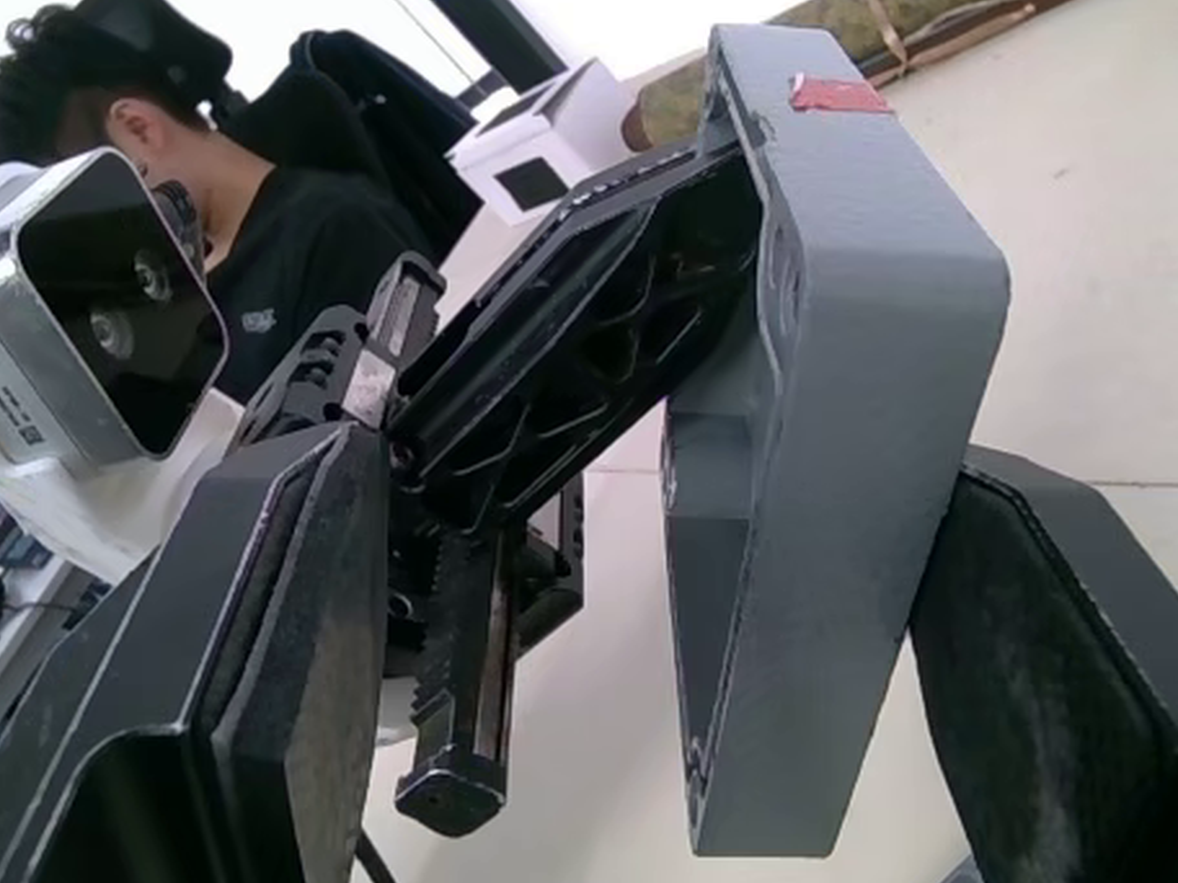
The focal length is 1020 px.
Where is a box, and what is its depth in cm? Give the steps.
Pixel: (528, 153)
Edges: (476, 190), (627, 92)
Span in the image = √((627 - 476)² + (190 - 92)²) = 180 px
Real span ≈ 13.0 cm
Distance from the camera = focal length · real span / span in the image = 1020 · 13.0 / 180 = 73.7 cm
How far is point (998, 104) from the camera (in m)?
0.45
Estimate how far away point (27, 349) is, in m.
0.15
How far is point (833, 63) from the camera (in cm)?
10.5
